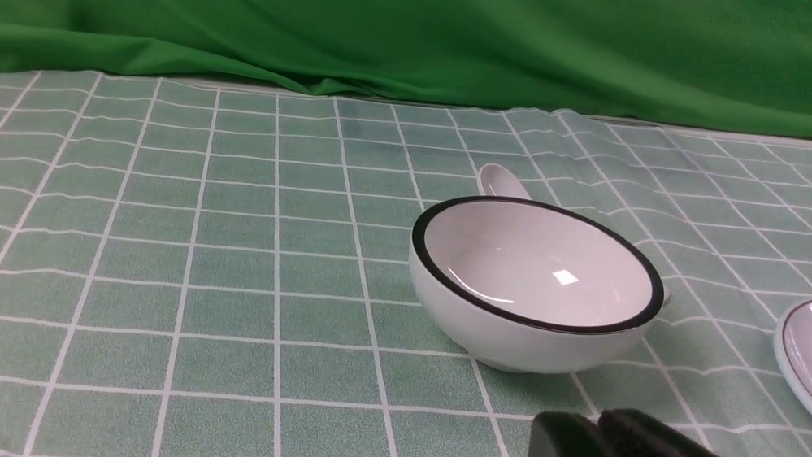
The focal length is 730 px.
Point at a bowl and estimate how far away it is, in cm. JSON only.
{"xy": [538, 289], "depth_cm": 36.5}
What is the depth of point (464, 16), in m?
0.60
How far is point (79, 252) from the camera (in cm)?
38.6
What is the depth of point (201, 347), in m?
0.34
